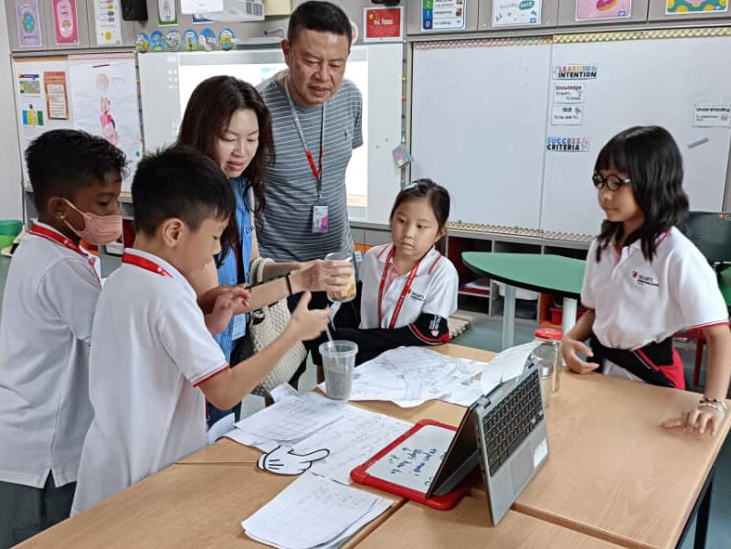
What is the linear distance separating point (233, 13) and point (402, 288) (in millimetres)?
3440

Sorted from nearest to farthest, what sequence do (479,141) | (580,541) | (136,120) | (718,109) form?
(580,541) → (718,109) → (479,141) → (136,120)

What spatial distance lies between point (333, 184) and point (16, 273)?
115 centimetres

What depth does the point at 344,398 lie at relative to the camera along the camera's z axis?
1545 millimetres

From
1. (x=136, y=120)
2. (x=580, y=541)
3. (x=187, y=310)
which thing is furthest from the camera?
(x=136, y=120)

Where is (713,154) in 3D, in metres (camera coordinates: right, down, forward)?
(1.94, -0.67, 3.62)

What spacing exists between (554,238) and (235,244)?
284 centimetres

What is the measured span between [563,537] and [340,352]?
661 mm

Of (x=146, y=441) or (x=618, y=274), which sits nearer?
(x=146, y=441)

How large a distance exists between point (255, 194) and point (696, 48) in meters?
2.89

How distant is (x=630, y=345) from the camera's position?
173 cm

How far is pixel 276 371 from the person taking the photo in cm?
201

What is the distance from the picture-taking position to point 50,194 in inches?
56.9

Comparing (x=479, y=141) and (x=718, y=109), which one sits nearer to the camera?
(x=718, y=109)

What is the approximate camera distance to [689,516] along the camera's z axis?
118cm

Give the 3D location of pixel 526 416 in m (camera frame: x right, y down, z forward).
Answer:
(0.30, 0.27, 1.21)

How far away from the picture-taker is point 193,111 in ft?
5.42

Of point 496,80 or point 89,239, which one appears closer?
point 89,239

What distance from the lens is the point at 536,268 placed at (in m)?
3.18

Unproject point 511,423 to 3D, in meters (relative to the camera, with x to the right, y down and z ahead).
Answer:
(0.26, 0.26, 1.15)

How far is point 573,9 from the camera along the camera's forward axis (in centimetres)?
381

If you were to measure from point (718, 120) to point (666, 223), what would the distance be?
240cm

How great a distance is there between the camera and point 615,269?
173 cm
